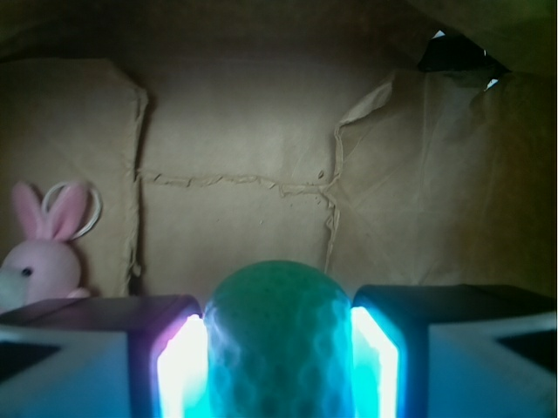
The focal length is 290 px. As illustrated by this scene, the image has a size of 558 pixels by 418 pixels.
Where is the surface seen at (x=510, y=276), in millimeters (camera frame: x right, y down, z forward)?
(110, 29, 120)

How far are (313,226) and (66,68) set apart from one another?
148 millimetres

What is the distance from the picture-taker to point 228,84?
143 mm

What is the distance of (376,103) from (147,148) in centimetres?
11.1

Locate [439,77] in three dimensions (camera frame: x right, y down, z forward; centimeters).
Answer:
(8.9, -6.9, 14.1)

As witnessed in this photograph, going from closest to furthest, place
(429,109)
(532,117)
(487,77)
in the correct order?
(532,117)
(487,77)
(429,109)

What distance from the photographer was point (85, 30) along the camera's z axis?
4.87 inches

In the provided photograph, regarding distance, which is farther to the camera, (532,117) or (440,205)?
(440,205)

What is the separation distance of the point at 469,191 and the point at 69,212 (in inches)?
7.64

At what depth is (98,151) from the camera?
0.455ft

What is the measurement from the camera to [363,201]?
0.508 ft

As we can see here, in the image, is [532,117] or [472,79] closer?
[532,117]

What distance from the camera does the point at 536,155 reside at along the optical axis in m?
0.10

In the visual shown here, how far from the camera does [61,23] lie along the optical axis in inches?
4.63

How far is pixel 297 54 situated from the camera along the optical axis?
141 mm

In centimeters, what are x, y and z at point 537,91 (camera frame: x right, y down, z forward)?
(9.8, -4.4, 9.2)

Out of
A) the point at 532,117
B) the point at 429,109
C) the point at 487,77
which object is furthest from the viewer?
the point at 429,109

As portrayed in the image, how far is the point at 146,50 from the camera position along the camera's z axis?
0.14 metres

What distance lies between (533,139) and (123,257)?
7.38 inches

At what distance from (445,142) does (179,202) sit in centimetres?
14.0

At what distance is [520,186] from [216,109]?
0.14 meters

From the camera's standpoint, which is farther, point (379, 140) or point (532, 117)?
point (379, 140)

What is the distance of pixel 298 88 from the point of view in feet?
0.48
